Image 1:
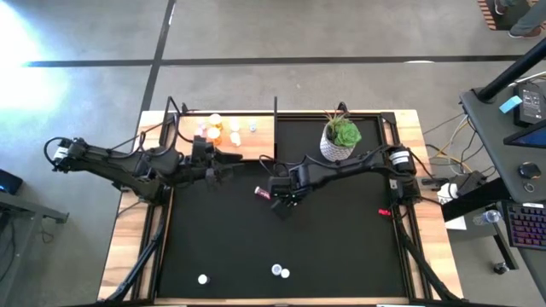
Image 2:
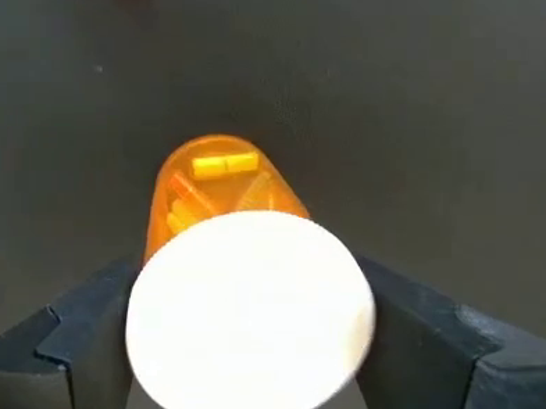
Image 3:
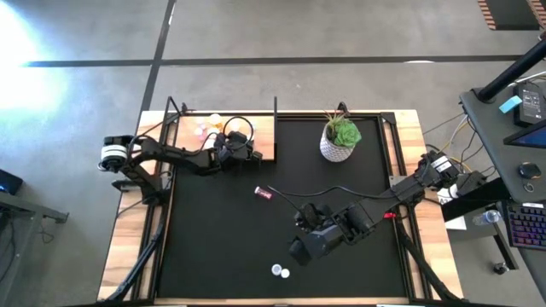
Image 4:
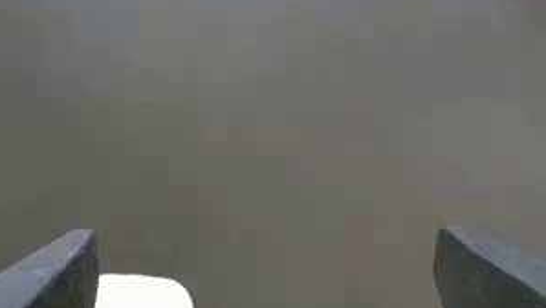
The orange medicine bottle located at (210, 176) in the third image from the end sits 12.6 cm from the camera.
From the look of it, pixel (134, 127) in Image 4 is 33.6 cm from the camera.
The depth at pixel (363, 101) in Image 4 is 30.6 cm.
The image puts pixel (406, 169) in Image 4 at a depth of 29.2 cm.
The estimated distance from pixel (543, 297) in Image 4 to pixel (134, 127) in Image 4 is 28.1 cm.
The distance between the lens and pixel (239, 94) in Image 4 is 32.4 cm.
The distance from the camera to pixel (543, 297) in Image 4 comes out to 8.2 cm.
